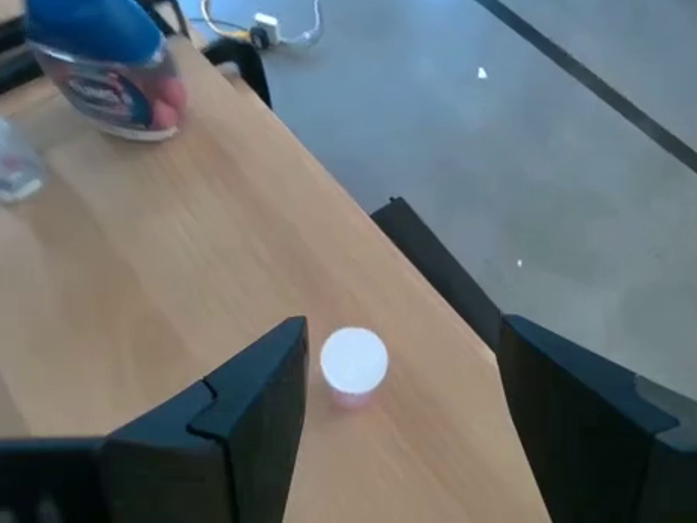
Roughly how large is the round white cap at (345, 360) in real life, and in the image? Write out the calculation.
Actual size: about 2.6 cm
Edge pixels: (320, 360), (387, 360)
Size in the image = 387 - 320 = 67 px
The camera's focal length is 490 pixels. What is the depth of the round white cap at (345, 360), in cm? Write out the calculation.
Distance = focal length * actual size / size in the image = 490 * 2.6 / 67 = 19.0 cm
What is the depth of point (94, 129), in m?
0.305
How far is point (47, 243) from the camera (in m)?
0.272
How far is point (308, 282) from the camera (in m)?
0.269
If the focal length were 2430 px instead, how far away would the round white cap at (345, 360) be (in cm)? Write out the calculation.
Distance = focal length * actual size / size in the image = 2430 * 2.6 / 67 = 94.3 cm
